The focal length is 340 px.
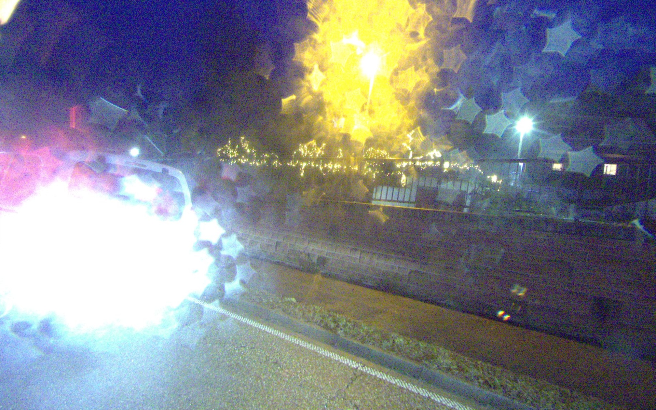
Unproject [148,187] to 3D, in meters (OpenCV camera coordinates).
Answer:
(-2.12, -0.31, 3.95)

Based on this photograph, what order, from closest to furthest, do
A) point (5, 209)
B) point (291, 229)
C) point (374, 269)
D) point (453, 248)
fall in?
1. point (5, 209)
2. point (453, 248)
3. point (374, 269)
4. point (291, 229)

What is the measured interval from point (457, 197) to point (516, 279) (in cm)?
1480

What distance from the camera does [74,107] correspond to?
10.7ft

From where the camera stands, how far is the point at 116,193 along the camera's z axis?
11.7 ft

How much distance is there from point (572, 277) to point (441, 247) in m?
2.07

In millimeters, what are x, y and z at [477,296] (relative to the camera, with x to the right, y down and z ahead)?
(2644, 1423, 6044)

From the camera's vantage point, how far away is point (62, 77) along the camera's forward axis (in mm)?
3218

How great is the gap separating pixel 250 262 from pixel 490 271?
5.70 meters

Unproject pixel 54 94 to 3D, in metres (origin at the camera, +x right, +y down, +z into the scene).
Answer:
(-2.64, -1.10, 3.24)

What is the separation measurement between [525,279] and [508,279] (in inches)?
10.2

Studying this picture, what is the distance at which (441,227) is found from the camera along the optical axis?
6.50m

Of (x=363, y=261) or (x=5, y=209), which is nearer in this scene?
(x=5, y=209)

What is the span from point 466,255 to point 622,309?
2.26 meters

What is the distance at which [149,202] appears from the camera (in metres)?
3.93

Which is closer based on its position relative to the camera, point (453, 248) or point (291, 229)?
point (453, 248)

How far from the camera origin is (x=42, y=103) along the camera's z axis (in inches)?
123

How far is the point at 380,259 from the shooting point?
709 centimetres

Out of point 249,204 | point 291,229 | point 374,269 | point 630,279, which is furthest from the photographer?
point 249,204

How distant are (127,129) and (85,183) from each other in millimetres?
686

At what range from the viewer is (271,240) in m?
8.75

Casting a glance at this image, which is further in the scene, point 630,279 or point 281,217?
point 281,217

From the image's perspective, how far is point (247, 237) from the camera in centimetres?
922
